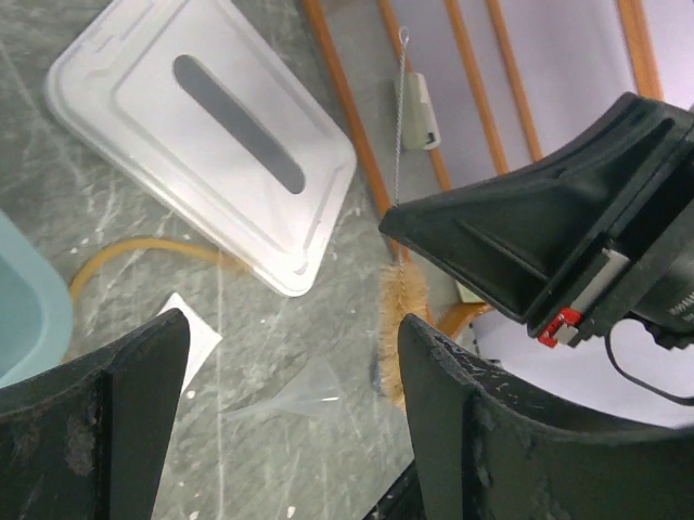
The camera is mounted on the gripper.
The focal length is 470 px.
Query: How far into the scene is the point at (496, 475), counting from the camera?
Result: 2.8 inches
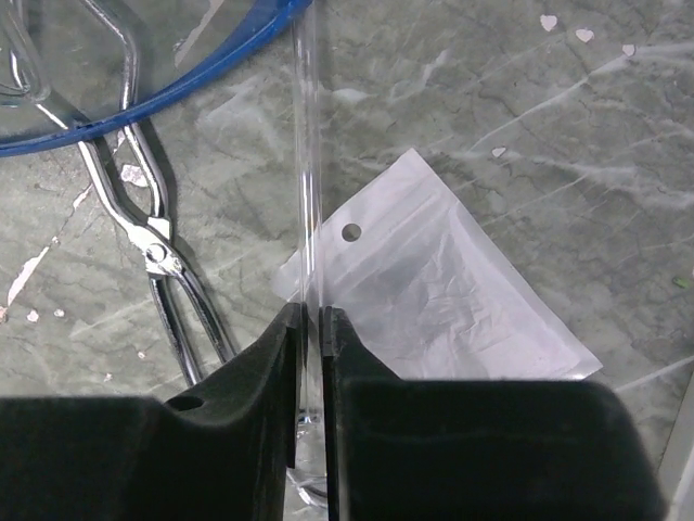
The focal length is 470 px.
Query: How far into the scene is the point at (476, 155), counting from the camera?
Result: 5.4 inches
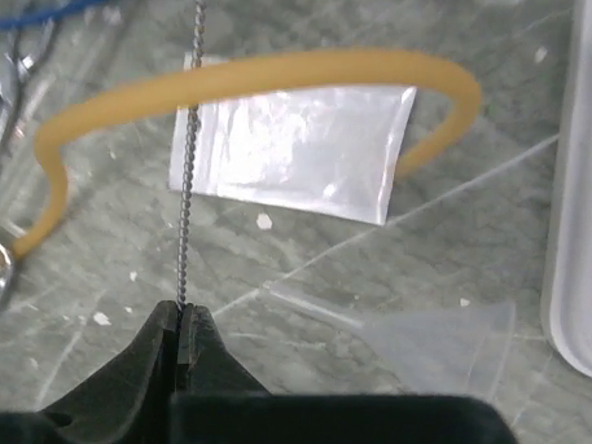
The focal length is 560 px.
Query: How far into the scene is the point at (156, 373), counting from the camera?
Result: 3.5 inches
